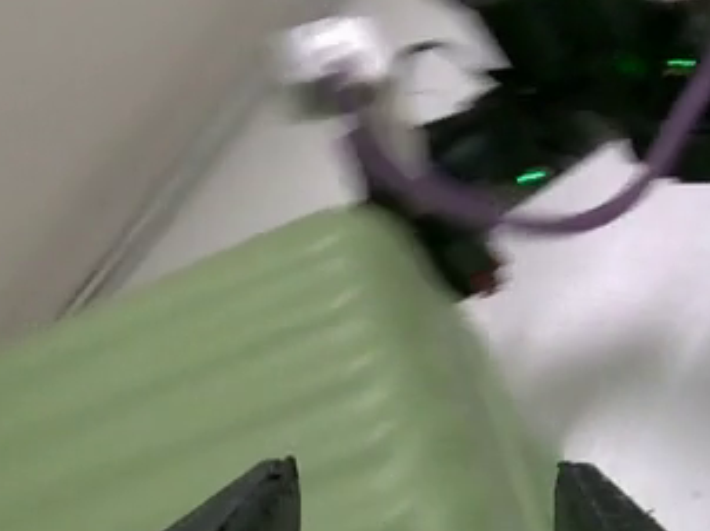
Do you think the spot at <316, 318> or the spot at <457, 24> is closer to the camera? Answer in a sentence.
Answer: In this photo, of the spot at <316, 318> and the spot at <457, 24>, the one closer to the camera is the spot at <316, 318>.
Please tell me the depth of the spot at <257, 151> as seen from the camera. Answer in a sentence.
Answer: From the lens, the spot at <257, 151> is about 74.7 cm away.
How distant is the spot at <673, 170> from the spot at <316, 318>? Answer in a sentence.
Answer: The straight-line distance between the spot at <316, 318> and the spot at <673, 170> is 17.1 cm.
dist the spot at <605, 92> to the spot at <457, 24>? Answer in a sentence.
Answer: The vector from the spot at <605, 92> to the spot at <457, 24> has a length of 36.8 cm.
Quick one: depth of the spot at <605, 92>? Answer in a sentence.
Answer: Measured from the camera, the spot at <605, 92> is 38.7 cm away.
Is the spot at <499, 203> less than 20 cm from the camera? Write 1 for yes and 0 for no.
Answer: 0
